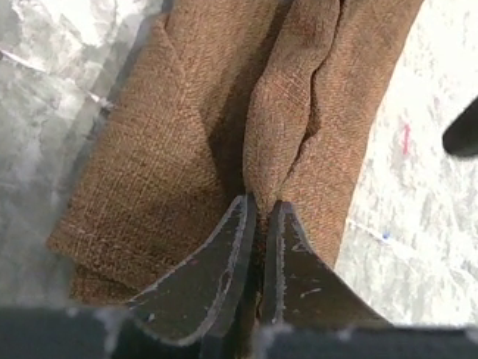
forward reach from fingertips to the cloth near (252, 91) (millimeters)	46
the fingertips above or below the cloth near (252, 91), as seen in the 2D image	below
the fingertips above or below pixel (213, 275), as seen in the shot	above
